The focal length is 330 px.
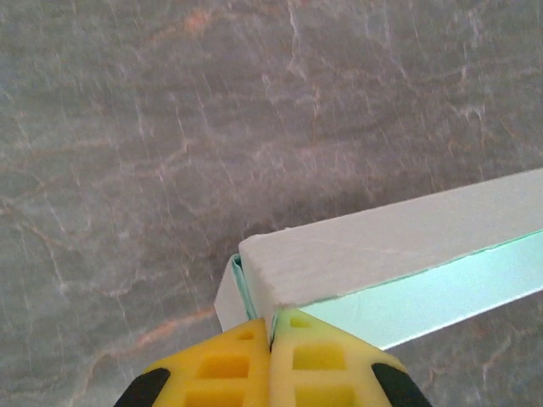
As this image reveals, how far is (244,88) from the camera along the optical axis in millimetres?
202

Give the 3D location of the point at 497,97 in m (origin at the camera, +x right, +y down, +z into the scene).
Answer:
(0.178, -0.083, 0.256)

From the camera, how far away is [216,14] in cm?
19.9

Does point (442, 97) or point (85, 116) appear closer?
point (85, 116)

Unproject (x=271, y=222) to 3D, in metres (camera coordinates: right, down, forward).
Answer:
(0.002, 0.011, 0.204)

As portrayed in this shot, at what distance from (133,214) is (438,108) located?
0.219 meters

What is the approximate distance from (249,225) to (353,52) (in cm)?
13.6

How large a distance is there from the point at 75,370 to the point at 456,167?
27.4 centimetres

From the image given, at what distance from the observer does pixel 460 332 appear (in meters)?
0.240

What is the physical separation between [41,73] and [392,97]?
0.699 ft

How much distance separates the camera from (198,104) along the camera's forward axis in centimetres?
19.4

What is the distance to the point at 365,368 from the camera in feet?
0.205

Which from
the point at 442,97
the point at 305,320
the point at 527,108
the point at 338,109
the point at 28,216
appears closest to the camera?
the point at 305,320

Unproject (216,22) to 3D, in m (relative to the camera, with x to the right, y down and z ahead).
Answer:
(-0.030, -0.109, 0.199)

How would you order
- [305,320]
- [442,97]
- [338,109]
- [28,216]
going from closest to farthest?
[305,320]
[28,216]
[338,109]
[442,97]

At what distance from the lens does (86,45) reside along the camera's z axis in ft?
0.587

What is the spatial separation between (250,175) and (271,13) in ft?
0.340

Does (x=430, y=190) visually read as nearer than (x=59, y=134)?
No

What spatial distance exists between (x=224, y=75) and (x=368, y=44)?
0.104 meters

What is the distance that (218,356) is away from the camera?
0.225 feet

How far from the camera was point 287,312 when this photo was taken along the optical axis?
0.277ft

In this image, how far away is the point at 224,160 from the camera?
0.197 metres

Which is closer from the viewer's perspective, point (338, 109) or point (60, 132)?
point (60, 132)
